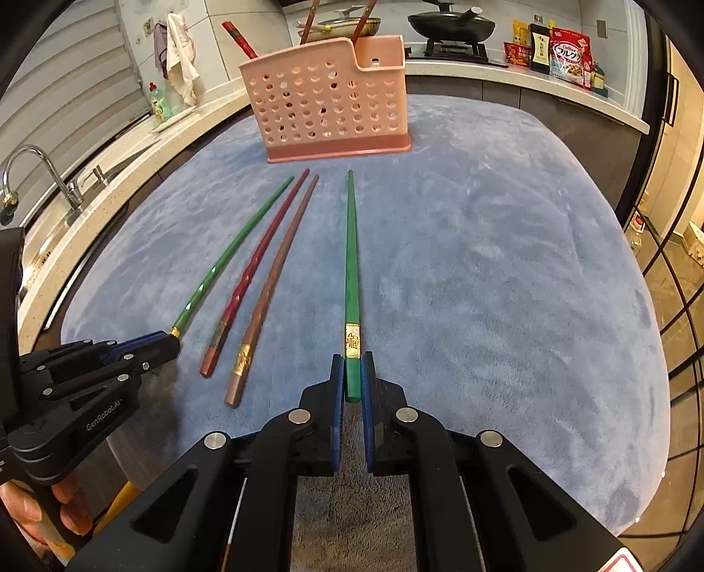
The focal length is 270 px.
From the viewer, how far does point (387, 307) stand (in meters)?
0.149

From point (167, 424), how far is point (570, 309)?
253 millimetres

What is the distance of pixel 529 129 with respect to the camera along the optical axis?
0.274m

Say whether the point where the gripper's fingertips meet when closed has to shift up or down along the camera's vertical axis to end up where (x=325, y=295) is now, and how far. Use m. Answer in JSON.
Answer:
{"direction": "up", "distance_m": 0.037}

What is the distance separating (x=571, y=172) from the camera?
206mm

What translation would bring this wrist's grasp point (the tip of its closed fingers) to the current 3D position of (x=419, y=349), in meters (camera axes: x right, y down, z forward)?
(0.032, -0.009, 0.003)

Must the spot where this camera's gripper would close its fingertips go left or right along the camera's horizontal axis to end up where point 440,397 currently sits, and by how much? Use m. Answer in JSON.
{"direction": "right", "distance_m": 0.040}

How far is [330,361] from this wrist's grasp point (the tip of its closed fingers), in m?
0.015

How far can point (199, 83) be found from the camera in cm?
65.4

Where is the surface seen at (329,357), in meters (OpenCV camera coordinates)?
(-0.012, 0.032, 0.138)

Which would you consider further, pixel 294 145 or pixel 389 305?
pixel 294 145

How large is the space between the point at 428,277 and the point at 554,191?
0.555 ft

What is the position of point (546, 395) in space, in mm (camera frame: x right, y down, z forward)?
(97, 50, 105)

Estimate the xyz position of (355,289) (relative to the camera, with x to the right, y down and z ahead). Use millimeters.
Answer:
(1, -3, 151)

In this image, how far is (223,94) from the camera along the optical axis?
698 mm

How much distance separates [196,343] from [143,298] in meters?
0.095

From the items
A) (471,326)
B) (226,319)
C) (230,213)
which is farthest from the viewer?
(230,213)

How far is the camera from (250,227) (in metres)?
0.211

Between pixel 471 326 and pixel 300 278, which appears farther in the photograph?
pixel 300 278

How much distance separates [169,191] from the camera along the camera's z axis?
0.315m

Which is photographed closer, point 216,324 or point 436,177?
point 216,324

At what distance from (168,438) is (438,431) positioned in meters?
0.150

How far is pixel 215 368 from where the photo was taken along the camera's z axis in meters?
0.143

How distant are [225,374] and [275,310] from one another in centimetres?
4.8

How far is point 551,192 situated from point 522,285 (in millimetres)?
128

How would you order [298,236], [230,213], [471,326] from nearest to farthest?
[471,326] < [298,236] < [230,213]

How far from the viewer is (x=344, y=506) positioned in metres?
0.094
